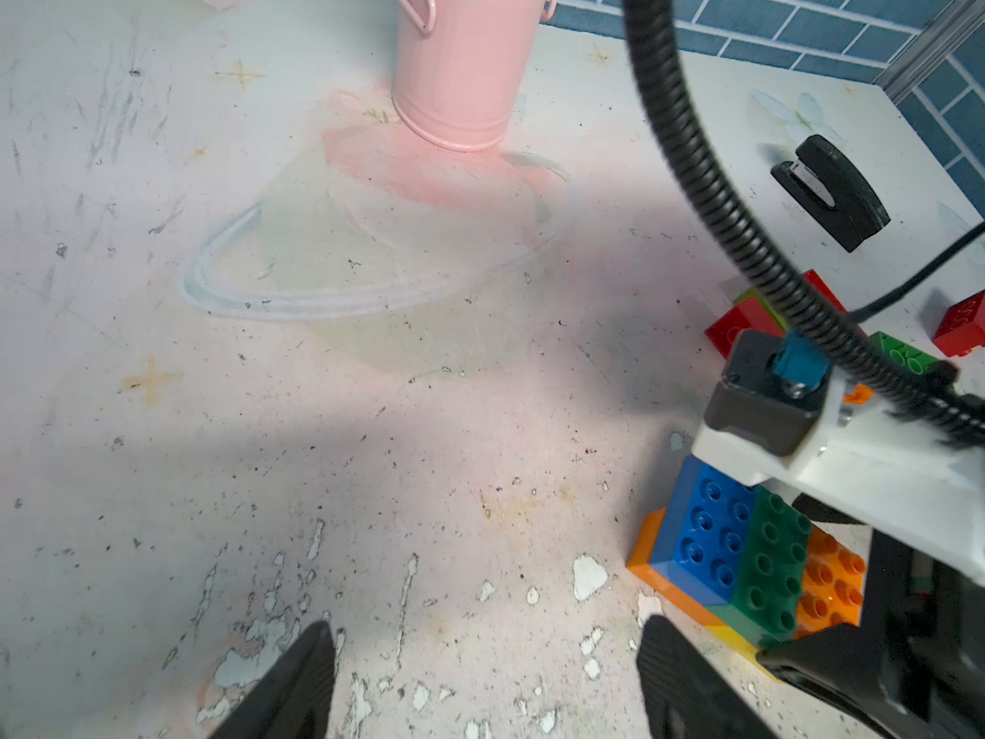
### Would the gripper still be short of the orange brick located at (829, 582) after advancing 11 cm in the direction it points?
no

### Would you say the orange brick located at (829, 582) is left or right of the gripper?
right

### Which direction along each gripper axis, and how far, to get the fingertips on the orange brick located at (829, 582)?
right 16.0 cm, down 8.7 cm, forward 8.0 cm

